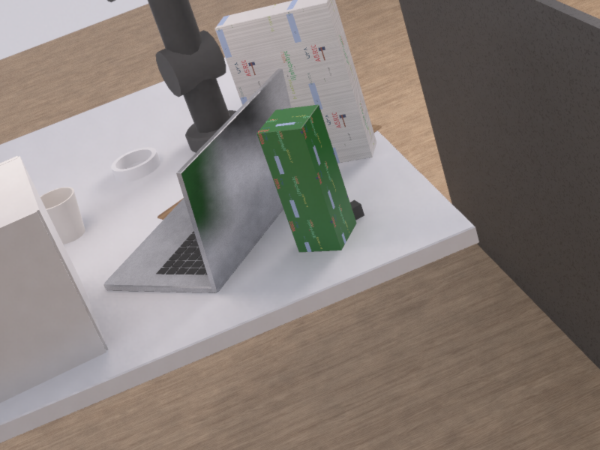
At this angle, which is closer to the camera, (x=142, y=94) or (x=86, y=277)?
(x=86, y=277)

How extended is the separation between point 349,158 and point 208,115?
13.52 inches

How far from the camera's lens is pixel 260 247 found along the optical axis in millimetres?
1550

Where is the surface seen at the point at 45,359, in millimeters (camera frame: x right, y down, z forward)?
(-358, 189, 1394)

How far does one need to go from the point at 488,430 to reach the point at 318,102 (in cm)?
82.8

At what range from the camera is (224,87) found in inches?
87.64

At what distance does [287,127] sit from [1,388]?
0.541m

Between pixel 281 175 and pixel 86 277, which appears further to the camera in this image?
pixel 86 277

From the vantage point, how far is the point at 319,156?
1.420 meters

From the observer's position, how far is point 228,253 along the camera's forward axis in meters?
1.487

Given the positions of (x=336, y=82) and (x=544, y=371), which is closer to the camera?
(x=336, y=82)

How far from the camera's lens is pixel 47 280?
4.433ft

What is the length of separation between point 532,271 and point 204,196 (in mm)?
1120

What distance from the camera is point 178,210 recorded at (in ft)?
5.660

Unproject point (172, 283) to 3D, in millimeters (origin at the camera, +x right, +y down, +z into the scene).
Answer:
(-194, 90, 1510)

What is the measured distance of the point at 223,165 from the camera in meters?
1.458

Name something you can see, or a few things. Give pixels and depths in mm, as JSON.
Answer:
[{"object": "box", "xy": [307, 178], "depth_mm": 1417}, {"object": "cup", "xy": [64, 213], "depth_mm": 1742}]

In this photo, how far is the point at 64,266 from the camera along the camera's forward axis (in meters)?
1.353
